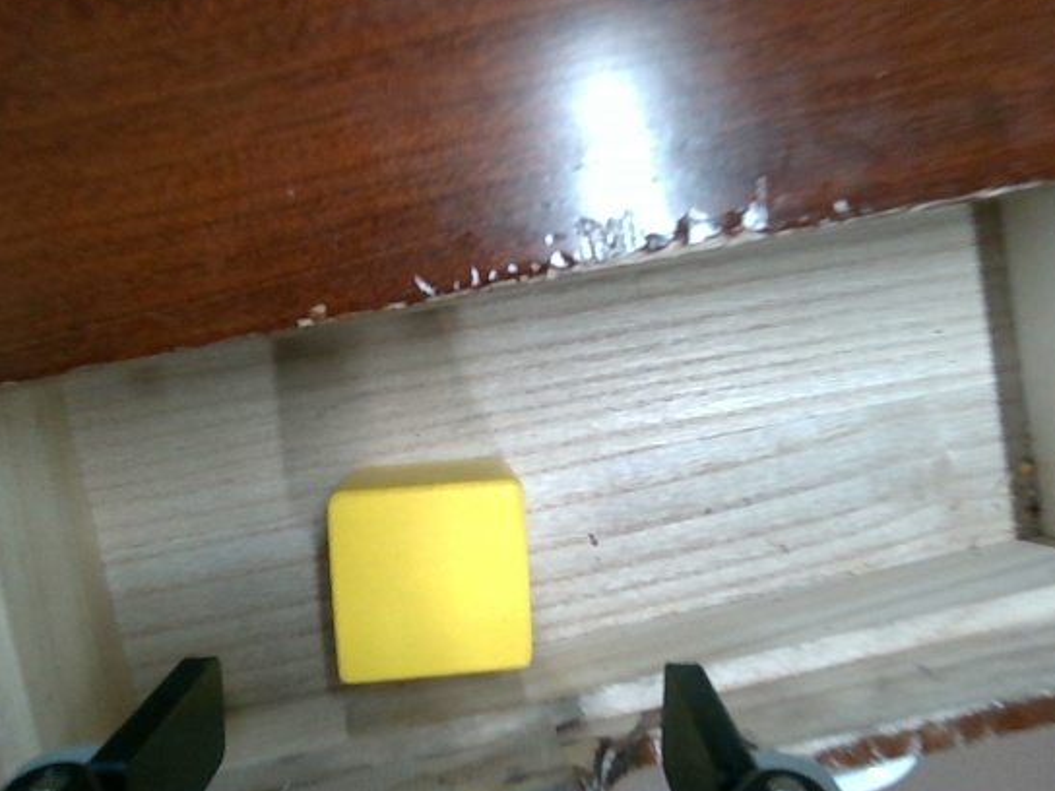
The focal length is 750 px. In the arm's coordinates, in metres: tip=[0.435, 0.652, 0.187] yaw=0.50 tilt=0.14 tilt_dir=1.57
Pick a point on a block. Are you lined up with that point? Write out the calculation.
Block: at (427, 576)
Spot straight below the gripper: (448, 642)
Error right in the picture ≈ -0.006 m
Error up in the picture ≈ 0.017 m
Picture right, in the arm's axes = (cos(yaw), sin(yaw)) = (cos(0.50), sin(0.50)) = (0.878, 0.479)
Picture up, in the arm's axes = (-sin(yaw), cos(yaw)) = (-0.479, 0.878)
Move = error right × picture right + error up × picture up = -0.006 × (0.878, 0.479) + 0.017 × (-0.479, 0.878) = (-0.013, 0.012) m
Target = tip + move = (0.435, 0.652) + (-0.013, 0.012) = (0.422, 0.664) m
Distance to move = √((-0.013)² + 0.012²) = 0.018 m
Lined up (within 0.02 m)? 0.018 < 0.02, so yes
